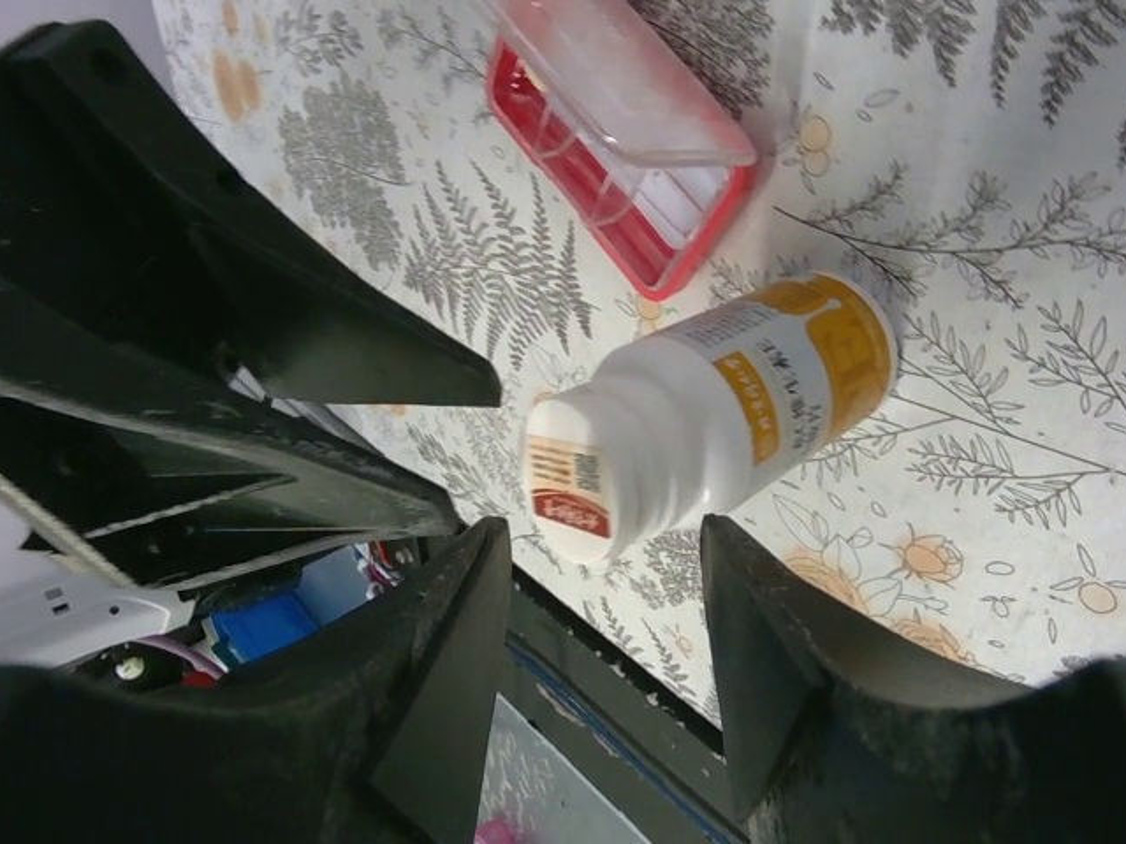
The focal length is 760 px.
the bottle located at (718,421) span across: 4.6 centimeters
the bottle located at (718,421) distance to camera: 17.4 centimeters
